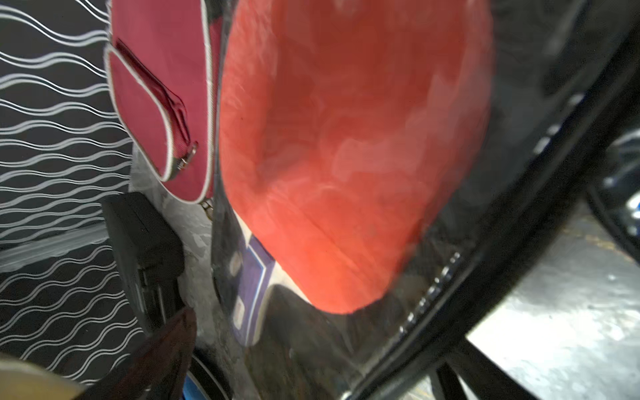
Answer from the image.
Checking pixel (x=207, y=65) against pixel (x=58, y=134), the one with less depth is pixel (x=207, y=65).
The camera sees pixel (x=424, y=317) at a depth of 86 mm.
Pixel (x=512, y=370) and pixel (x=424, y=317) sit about 58 mm from each other.
